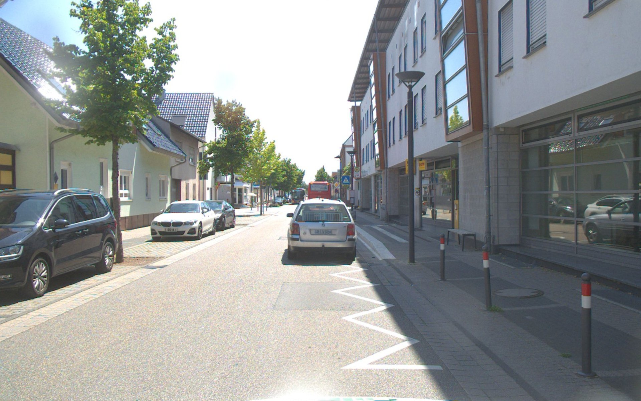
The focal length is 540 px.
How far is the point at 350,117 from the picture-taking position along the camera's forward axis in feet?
185

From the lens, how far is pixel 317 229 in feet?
41.3

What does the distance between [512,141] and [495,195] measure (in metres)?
1.33

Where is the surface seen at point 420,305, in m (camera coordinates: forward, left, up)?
(7.92, -1.40, -1.52)

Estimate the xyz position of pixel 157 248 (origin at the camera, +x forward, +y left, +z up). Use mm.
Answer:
(17203, 5370, -1569)

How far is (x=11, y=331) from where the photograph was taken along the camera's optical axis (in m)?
6.55

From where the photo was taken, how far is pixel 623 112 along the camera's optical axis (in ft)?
37.2

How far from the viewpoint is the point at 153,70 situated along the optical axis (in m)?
14.1

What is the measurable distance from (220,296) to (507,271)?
557 cm

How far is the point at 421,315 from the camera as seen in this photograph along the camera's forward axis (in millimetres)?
7256

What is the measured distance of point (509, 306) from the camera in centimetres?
757

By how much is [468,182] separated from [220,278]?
27.9 feet

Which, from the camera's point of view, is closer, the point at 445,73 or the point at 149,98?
the point at 149,98

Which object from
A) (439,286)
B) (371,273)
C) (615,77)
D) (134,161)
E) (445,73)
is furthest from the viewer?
(134,161)

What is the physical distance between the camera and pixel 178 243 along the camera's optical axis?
19.2m

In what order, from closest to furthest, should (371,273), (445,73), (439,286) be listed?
(439,286), (371,273), (445,73)

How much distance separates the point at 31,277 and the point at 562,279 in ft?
28.6

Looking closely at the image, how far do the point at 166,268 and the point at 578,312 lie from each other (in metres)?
8.72

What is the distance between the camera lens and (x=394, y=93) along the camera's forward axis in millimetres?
30136

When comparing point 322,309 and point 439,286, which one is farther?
point 439,286

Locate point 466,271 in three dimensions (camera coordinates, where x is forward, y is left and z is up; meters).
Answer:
(10.79, -2.81, -1.42)

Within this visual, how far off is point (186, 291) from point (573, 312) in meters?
5.92

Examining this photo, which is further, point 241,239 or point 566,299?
point 241,239
